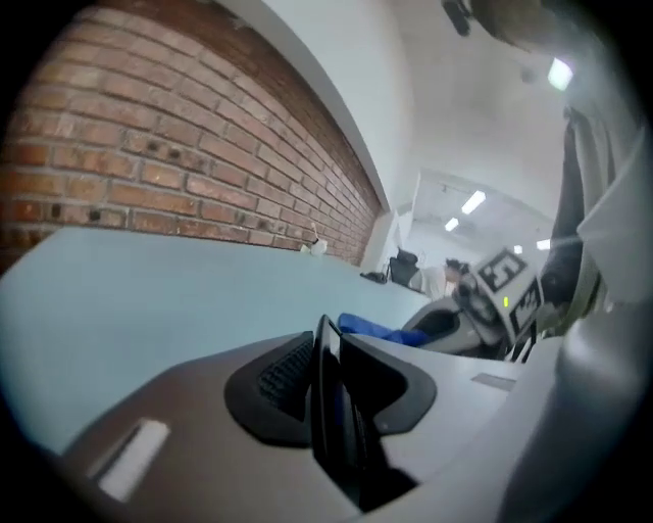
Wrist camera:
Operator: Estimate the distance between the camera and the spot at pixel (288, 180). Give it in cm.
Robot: Roughly 57.8 cm
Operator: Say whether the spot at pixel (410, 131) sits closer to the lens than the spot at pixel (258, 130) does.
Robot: No
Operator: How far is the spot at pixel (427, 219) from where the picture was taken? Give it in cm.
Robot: Roughly 365.5 cm
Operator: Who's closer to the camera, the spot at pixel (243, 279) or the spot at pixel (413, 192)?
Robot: The spot at pixel (243, 279)
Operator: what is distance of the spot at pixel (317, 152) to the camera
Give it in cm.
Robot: Roughly 64.5 cm
